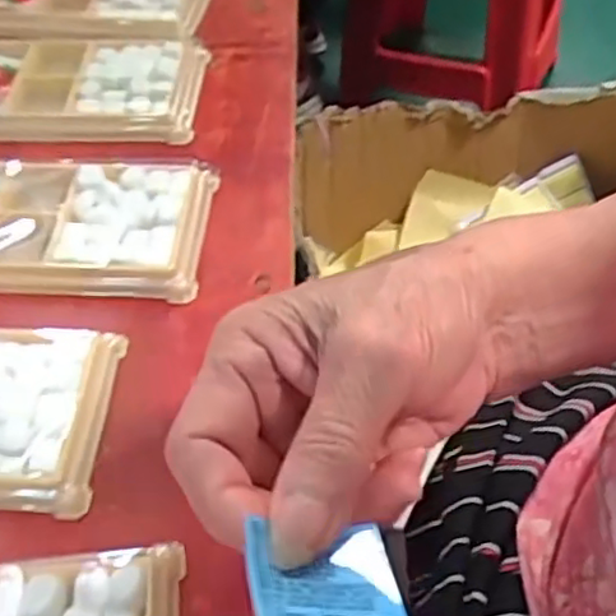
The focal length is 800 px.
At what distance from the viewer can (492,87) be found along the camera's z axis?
137.1 cm

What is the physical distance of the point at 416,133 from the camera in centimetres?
107.5

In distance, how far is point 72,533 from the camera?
0.903 ft

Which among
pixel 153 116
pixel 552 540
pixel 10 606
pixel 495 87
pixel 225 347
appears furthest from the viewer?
pixel 495 87

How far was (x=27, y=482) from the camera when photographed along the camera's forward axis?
0.28 meters

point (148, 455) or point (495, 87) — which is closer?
point (148, 455)

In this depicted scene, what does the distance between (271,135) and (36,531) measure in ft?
0.74

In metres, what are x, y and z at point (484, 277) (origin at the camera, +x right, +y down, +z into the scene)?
(0.053, -0.009, 0.241)

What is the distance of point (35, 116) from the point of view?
0.41 meters

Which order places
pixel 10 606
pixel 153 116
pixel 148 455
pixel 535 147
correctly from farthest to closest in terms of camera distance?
pixel 535 147 > pixel 153 116 > pixel 148 455 > pixel 10 606

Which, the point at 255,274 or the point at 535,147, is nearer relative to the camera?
the point at 255,274

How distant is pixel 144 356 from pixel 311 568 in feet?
0.53

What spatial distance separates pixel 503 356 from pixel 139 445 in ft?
0.46

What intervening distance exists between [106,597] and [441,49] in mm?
1680

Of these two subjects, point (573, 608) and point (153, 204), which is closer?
point (573, 608)

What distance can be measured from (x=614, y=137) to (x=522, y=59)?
12.52 inches

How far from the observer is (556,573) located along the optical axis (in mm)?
324

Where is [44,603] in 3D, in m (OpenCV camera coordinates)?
(-0.084, 0.094, 0.247)

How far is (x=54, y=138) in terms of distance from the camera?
41.4 cm

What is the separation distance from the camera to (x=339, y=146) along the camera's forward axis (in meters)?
1.04

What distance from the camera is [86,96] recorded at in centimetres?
41.6

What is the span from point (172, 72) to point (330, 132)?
605 mm

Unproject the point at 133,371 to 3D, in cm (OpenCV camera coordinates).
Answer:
(-7.2, 2.6, 32.5)
